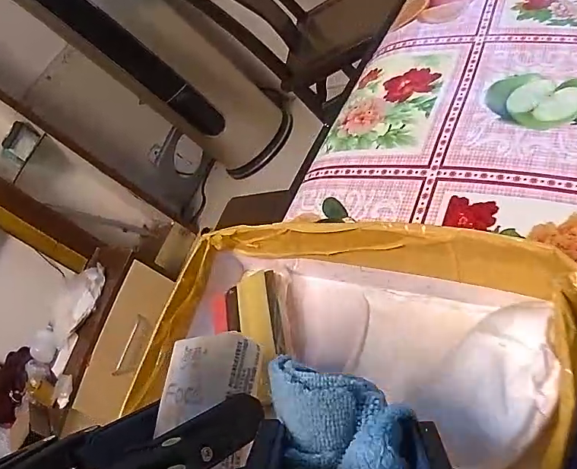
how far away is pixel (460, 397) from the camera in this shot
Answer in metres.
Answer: 0.150 m
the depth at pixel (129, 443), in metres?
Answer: 0.182 m
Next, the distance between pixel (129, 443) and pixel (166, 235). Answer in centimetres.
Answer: 193.2 cm
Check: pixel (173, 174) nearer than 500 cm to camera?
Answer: yes
